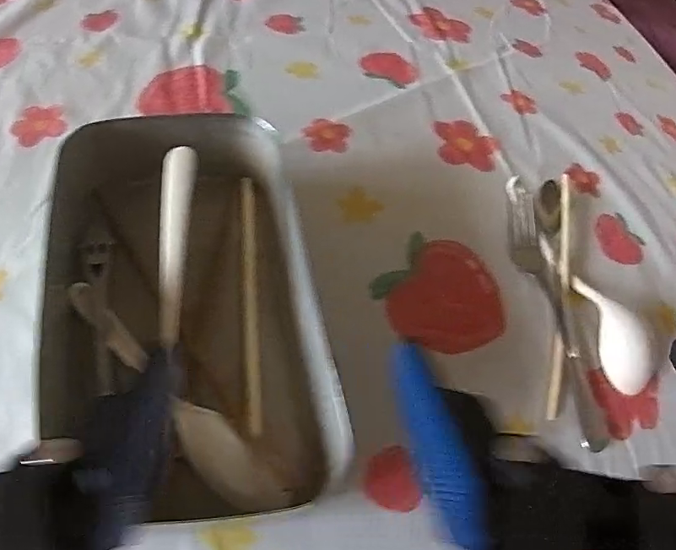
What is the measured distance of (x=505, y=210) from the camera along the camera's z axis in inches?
13.97

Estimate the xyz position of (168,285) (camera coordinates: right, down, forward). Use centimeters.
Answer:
(-8.0, 0.6, 23.8)

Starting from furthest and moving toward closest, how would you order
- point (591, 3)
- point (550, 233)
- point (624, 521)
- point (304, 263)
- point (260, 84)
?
point (591, 3), point (260, 84), point (550, 233), point (304, 263), point (624, 521)

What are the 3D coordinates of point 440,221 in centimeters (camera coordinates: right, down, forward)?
(6.8, -3.4, 33.7)

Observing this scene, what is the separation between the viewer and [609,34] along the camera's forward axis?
0.582 m

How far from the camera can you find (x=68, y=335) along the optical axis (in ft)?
0.766

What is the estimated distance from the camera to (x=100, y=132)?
0.258 metres

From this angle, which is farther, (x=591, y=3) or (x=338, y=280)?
(x=591, y=3)

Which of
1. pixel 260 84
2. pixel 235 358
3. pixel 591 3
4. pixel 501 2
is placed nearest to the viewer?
pixel 235 358

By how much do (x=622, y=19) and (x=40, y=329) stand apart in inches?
32.17

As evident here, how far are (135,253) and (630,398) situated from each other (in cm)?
31.8

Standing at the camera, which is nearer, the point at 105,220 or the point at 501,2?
the point at 105,220

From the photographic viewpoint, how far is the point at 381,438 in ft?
0.834

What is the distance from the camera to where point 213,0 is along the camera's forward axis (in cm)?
43.2

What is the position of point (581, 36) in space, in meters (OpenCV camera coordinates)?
(0.311, -0.285, 0.548)

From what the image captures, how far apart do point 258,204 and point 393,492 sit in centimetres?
18.2

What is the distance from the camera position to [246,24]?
0.417 metres

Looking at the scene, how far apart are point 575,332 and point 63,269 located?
11.94 inches

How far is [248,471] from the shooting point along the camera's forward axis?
0.220 meters

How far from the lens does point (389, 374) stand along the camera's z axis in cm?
27.4

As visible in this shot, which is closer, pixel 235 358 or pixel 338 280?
pixel 235 358

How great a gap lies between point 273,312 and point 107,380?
95 millimetres

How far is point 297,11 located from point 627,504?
0.475 m
